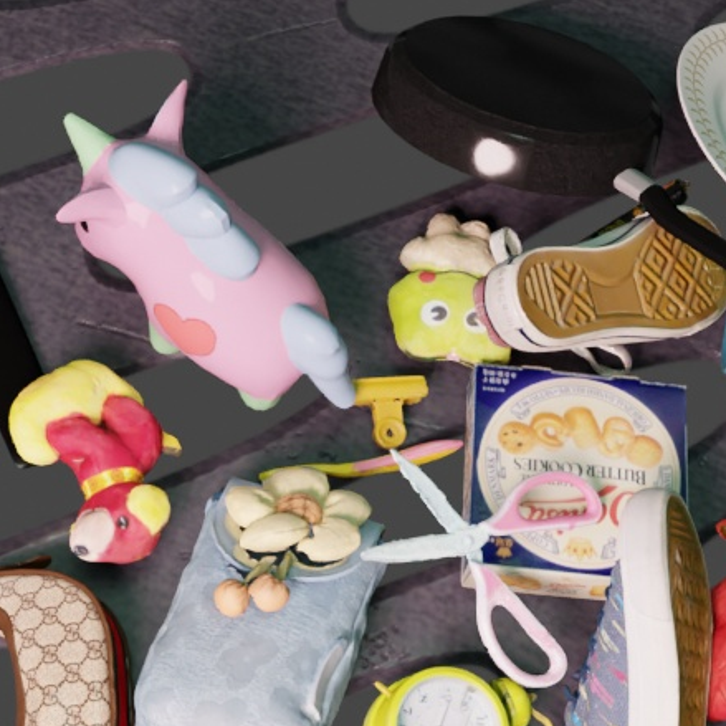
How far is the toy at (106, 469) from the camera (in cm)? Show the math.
Opposite edges: (52, 370), (153, 550)
Real size across the line of sight ≈ 12.9 cm
Size in pixels = sqrt((153 - 52)^2 + (550 - 370)^2) = 206 px
Focal length ≈ 1520 px
Depth = focal length * real size / size in pixels = 1520 * 12.9 / 206 = 95.2 cm
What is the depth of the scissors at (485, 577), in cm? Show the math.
Opposite edges: (390, 454), (603, 505)
Real size across the line of sight ≈ 13.0 cm
Size in pixels = sqrt((603 - 390)^2 + (505 - 454)^2) = 219 px
Depth = focal length * real size / size in pixels = 1520 * 13.0 / 219 = 90.2 cm
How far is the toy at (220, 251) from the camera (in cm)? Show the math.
Opposite edges: (74, 114), (268, 409)
Real size across the line of sight ≈ 21.9 cm
Size in pixels = sqrt((268 - 74)^2 + (409 - 114)^2) = 353 px
Depth = focal length * real size / size in pixels = 1520 * 21.9 / 353 = 94.3 cm
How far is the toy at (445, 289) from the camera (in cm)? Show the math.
Opposite edges: (449, 213), (449, 362)
Real size across the line of sight ≈ 10.1 cm
Size in pixels = 362 - 213 = 149 px
Depth = focal length * real size / size in pixels = 1520 * 10.1 / 149 = 103.0 cm
